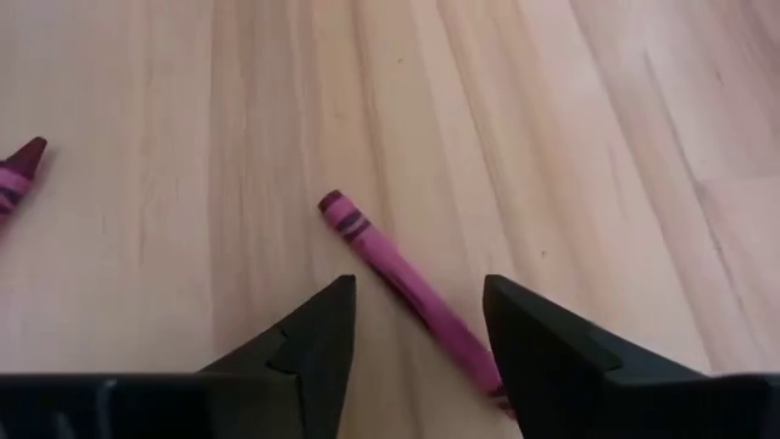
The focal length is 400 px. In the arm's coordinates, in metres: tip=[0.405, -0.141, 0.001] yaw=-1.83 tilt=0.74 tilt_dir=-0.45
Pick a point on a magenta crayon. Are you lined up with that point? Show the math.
Magenta crayon: at (372, 245)
Where the gripper would land if it went straight down: (424, 290)
Gap right in the picture ≈ -0.016 m
Gap up in the picture ≈ 0.012 m
Picture right, in the arm's axes = (cos(yaw), sin(yaw)) = (cos(-1.83), sin(-1.83)) = (-0.256, -0.967)
Picture up, in the arm's axes = (-sin(yaw), cos(yaw)) = (0.967, -0.256)
Move = gap right * picture right + gap up * picture up = -0.016 * (-0.256, -0.967) + 0.012 * (0.967, -0.256) = (0.016, 0.012) m
New position = tip + move = (0.405, -0.141) + (0.016, 0.012) = (0.421, -0.129) m
Length of the move = sqrt(0.016^2 + 0.012^2) = 0.02000 m
Lined up (within 0.02 m)? 0.02000 >= 0.02, so no
